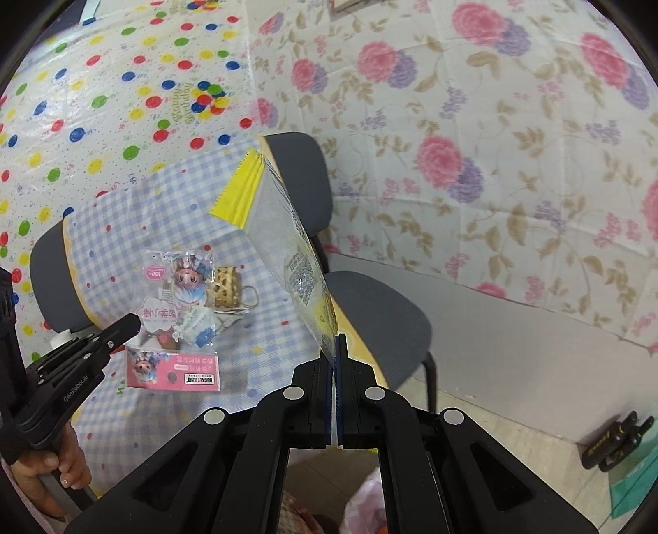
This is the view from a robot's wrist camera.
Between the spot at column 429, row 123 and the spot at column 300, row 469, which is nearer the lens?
the spot at column 429, row 123
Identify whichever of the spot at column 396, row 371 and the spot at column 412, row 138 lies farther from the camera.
the spot at column 412, row 138
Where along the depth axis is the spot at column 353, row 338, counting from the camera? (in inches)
about 14.4 inches
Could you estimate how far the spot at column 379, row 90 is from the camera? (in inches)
about 17.6 inches
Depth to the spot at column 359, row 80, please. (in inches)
about 18.2 inches
